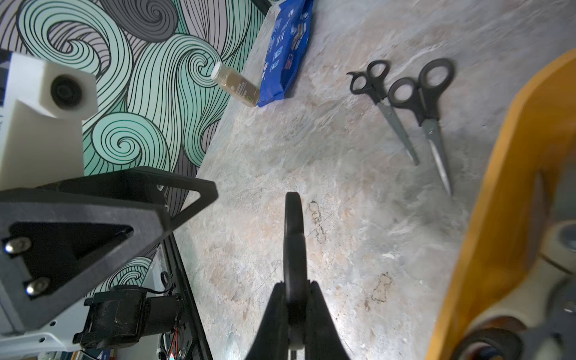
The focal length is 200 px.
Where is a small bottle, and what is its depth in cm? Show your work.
Position in the image: (235, 84)
Edge pixels: (229, 93), (241, 75)
Span in the image = √((241 - 229)² + (93 - 75)²) = 22 px
True span ≈ 4.4 cm
Distance = focal length × true span / span in the image = 200 × 4.4 / 22 = 40.0 cm
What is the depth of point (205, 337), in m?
0.353
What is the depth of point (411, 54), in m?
0.232
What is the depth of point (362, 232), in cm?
21.7
